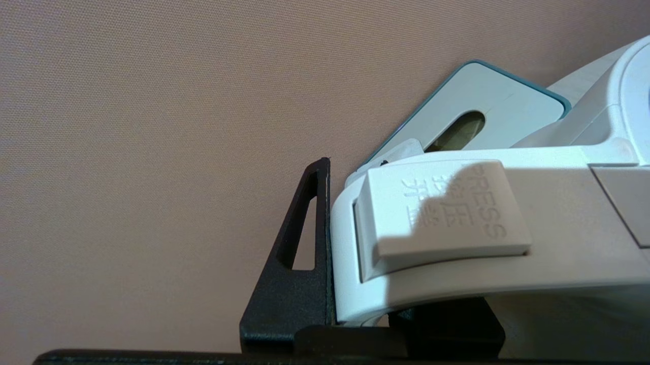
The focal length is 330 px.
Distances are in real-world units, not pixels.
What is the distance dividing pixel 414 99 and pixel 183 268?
0.290 metres

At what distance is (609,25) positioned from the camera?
36.3 centimetres

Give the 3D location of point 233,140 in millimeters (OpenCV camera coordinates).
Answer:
(-78, -39, 279)

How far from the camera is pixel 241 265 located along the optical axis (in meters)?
0.368

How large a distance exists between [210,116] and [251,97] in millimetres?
35

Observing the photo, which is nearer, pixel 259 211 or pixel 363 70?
pixel 363 70

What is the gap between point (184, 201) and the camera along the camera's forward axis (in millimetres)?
295

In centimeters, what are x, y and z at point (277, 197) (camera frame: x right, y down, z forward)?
(-4.9, 1.1, 33.0)

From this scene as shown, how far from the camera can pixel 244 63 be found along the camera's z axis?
24.8 cm

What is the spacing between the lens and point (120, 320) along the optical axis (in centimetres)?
35.0

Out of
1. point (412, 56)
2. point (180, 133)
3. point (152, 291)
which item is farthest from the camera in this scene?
point (152, 291)

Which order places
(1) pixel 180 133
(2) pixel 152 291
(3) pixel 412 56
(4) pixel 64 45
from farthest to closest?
(2) pixel 152 291, (3) pixel 412 56, (1) pixel 180 133, (4) pixel 64 45

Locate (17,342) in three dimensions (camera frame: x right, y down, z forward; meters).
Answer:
(-0.301, 0.153, 0.319)

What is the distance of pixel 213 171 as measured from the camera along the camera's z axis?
0.945ft

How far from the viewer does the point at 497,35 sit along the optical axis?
31.6 centimetres

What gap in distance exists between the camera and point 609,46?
383 millimetres

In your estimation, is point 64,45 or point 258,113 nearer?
point 64,45

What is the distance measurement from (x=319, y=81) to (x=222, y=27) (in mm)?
85

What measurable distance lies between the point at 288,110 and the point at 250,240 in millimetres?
148

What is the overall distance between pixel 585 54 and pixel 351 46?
0.300 meters

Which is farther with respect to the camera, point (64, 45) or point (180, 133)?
point (180, 133)

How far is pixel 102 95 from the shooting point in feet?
0.743

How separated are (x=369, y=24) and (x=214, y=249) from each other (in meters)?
0.258
